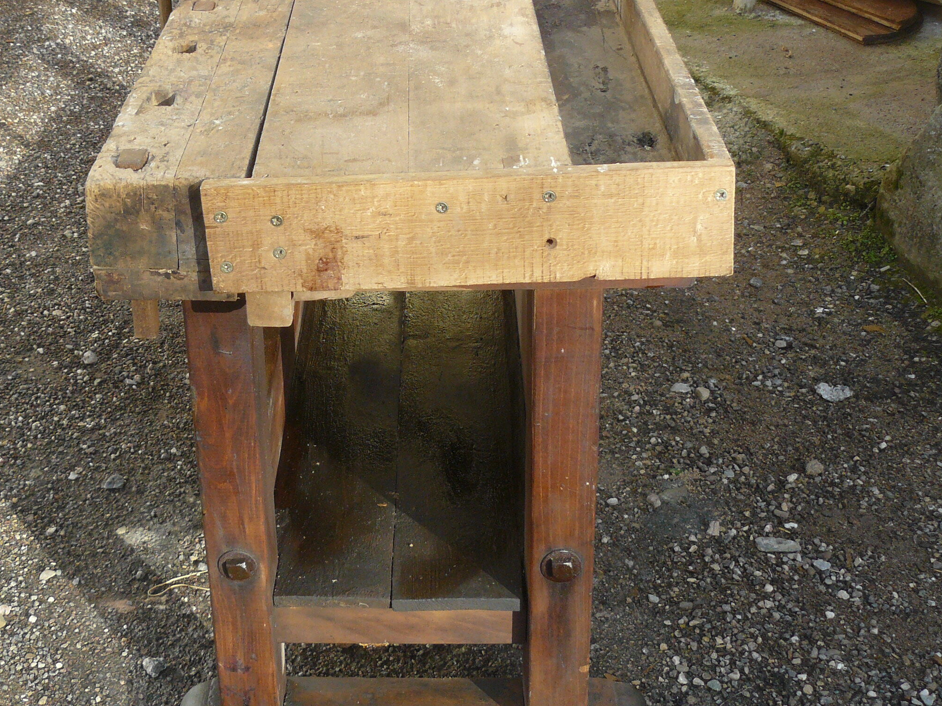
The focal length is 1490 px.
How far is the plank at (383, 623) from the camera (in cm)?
188.1
